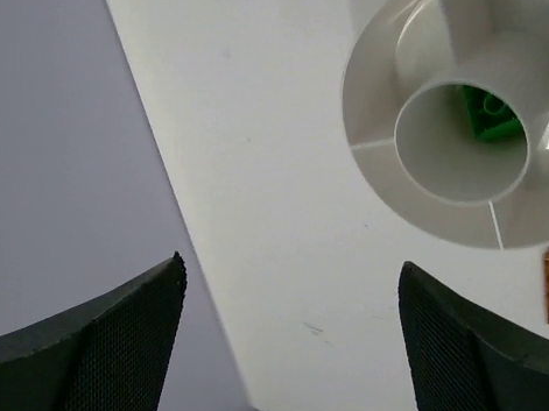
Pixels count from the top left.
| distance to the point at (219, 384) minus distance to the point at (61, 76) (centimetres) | 24.5 |
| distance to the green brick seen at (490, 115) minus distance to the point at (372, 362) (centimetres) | -28.5 |
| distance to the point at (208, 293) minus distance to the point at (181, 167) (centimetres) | 11.0 |
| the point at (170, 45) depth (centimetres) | 45.0 |
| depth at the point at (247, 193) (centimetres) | 49.5 |
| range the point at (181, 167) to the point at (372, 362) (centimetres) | 31.8 |
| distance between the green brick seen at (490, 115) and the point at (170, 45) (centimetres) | 32.2 |
